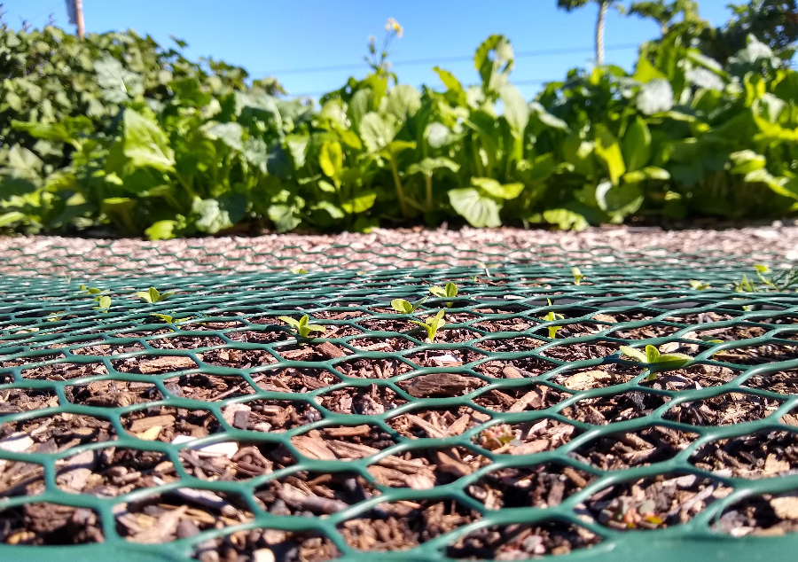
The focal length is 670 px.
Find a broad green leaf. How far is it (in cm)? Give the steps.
Location: (146, 143)
Edges: (124, 111), (168, 170)
Apparent size = √((168 − 124)² + (170 − 111)²) = 74 px
Real size ≈ 13.4 cm
Depth = focal length × real size / apparent size = 670 × 13.4 / 74 = 121.3 cm
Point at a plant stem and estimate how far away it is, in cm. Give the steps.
Location: (399, 188)
Edges: (391, 154), (405, 217)
Apparent size = √((405 − 391)² + (217 − 154)²) = 65 px
Real size ≈ 12.6 cm
Depth = focal length × real size / apparent size = 670 × 12.6 / 65 = 129.9 cm
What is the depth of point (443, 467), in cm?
43.3
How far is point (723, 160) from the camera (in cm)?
128.8
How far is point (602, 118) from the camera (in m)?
1.396
